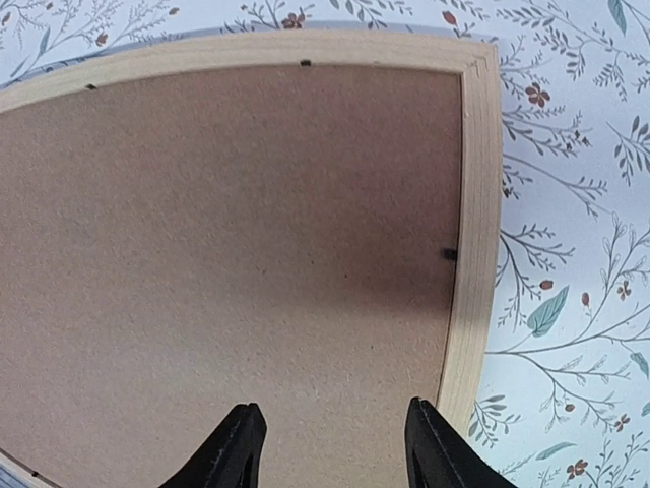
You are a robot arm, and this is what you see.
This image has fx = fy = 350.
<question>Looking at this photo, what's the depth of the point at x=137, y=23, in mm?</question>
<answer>169 mm</answer>
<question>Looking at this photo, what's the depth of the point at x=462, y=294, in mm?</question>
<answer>147 mm</answer>
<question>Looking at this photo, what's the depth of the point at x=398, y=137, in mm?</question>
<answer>147 mm</answer>
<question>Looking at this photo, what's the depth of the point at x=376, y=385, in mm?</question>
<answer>152 mm</answer>
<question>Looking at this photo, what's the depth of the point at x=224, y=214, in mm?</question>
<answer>154 mm</answer>
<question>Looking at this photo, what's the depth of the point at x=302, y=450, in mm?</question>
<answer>158 mm</answer>
